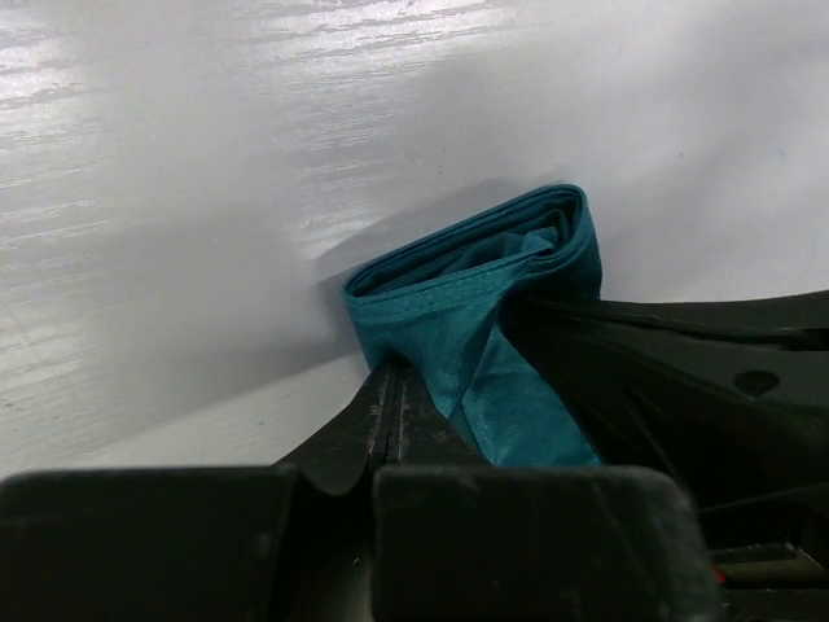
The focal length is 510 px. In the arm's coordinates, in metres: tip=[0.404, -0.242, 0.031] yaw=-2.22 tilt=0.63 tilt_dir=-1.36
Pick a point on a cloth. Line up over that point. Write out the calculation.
Cloth: at (424, 303)
Where the gripper would land: (375, 347)
Gap right in the picture ≈ 0.008 m
Gap up in the picture ≈ 0.021 m
Picture right, in the arm's axes = (cos(yaw), sin(yaw)) = (cos(-2.22), sin(-2.22)) = (-0.605, -0.797)
Picture up, in the arm's axes = (-sin(yaw), cos(yaw)) = (0.797, -0.605)
Move = gap right × picture right + gap up × picture up = 0.008 × (-0.605, -0.797) + 0.021 × (0.797, -0.605) = (0.012, -0.019) m
Goal = tip + move = (0.404, -0.242) + (0.012, -0.019) = (0.416, -0.261) m
Distance to move = √(0.012² + (-0.019)²) = 0.022 m
Lined up already (within 0.02 m)? 0.022 ≥ 0.02, so no
